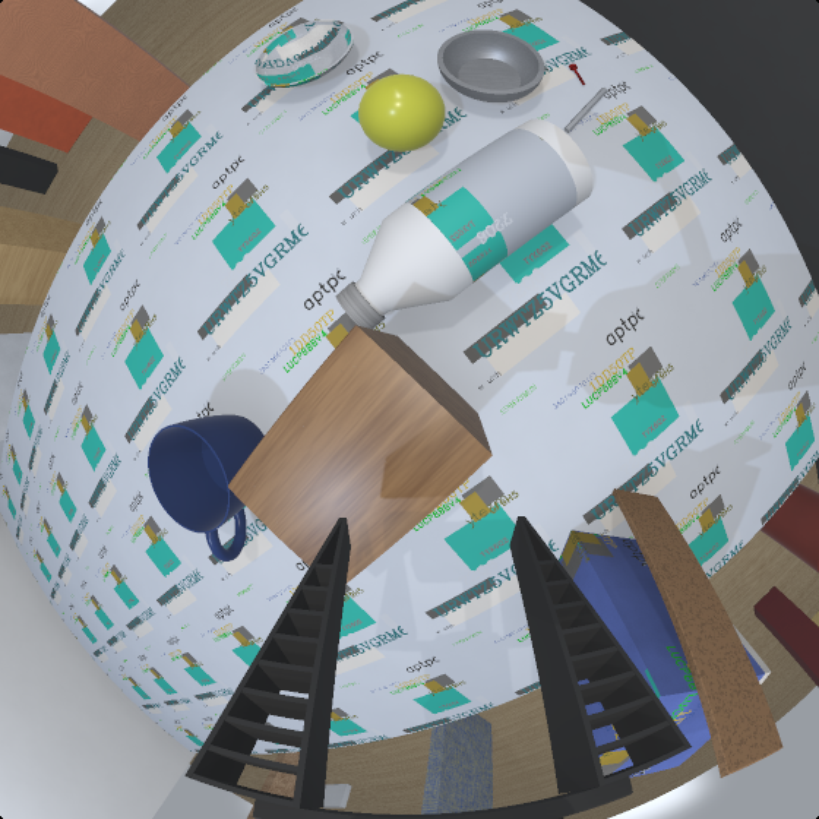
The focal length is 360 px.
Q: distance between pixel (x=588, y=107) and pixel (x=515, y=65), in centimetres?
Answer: 7
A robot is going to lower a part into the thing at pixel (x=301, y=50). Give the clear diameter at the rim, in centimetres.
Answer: 9
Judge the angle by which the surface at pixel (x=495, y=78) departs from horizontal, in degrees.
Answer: 0
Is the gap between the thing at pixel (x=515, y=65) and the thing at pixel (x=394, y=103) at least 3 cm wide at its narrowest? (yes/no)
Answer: no
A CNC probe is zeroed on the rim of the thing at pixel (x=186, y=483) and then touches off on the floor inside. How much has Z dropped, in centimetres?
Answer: 6
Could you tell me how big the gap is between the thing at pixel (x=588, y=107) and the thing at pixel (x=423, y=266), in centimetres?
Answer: 5
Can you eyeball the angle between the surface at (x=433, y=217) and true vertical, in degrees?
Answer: 81
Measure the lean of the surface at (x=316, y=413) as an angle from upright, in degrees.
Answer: 90
